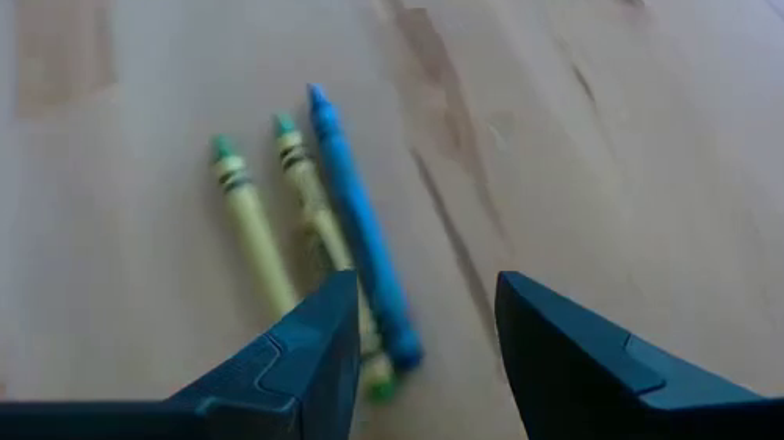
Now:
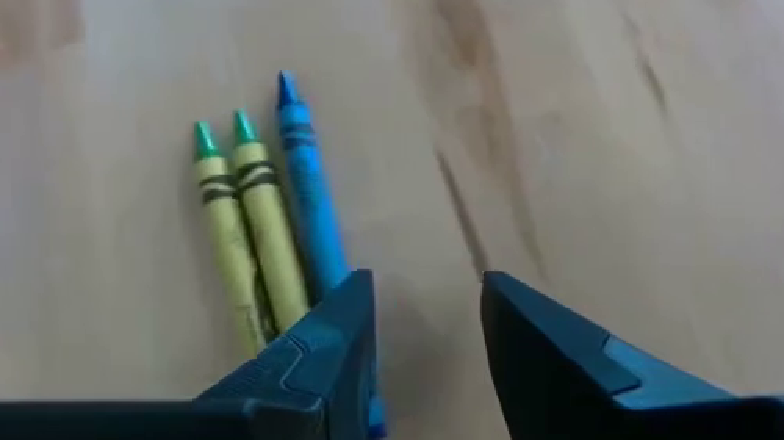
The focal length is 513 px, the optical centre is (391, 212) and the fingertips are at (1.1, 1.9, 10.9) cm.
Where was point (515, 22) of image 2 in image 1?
[469, 46]
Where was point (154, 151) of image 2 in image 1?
[180, 158]
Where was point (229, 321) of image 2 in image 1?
[253, 295]
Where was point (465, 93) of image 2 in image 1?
[432, 101]
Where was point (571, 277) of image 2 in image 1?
[533, 248]
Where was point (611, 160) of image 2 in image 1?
[555, 147]
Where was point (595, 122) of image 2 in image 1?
[540, 118]
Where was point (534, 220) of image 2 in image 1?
[495, 198]
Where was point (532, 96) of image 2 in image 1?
[488, 99]
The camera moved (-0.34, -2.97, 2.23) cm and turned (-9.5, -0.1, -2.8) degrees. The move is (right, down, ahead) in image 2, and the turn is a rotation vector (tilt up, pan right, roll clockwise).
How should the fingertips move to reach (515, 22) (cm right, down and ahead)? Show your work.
In image 1: (469, 46)
Lens distortion: small
With the camera's turn undone = (469, 46) rotated by (9.5, 0.1, 2.8) degrees = (486, -50)
Disparity in y = -50 - 22 = -72 px
Pixels from centre = -50 - 212 = -262 px
Depth = (focal length * move down - pixels from centre * move ahead) / disparity = (513 * (-2.97) - (-262) * 2.23) / (-72) = (-1523.61 - (-584.26)) / (-72) = -939.35 / (-72) = 13.0 cm
Right of the camera = (x - centre x) * depth / focal length = (515 - 391) * 13.0 / 513 = 3.1 cm
Down from the camera = (y - centre y) * depth / focal length = (22 - 212) * 13.0 / 513 = -4.8 cm
Offset = (right, down, depth) - fingertips = (3.1, -4.8, 13.0) - (1.1, 1.9, 10.9) = (2.0, -6.7, 2.1) cm
Between the fingers? no
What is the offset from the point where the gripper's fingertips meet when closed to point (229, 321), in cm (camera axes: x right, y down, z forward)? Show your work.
In image 1: (253, 295)
Lens distortion: small
With the camera's turn undone = (253, 295) rotated by (9.5, 0.1, 2.8) degrees = (254, 203)
Disparity in y = 203 - 321 = -118 px
Pixels from centre = 203 - 212 = -9 px
Depth = (focal length * move down - pixels from centre * move ahead) / disparity = (513 * (-2.97) - (-9) * 2.23) / (-118) = (-1523.61 - (-20.07)) / (-118) = -1503.54 / (-118) = 12.7 cm
Right of the camera = (x - centre x) * depth / focal length = (229 - 391) * 12.7 / 513 = -4.0 cm
Down from the camera = (y - centre y) * depth / focal length = (321 - 212) * 12.7 / 513 = 2.7 cm
Offset = (right, down, depth) - fingertips = (-4.0, 2.7, 12.7) - (1.1, 1.9, 10.9) = (-5.1, 0.8, 1.8) cm
Between the fingers? no
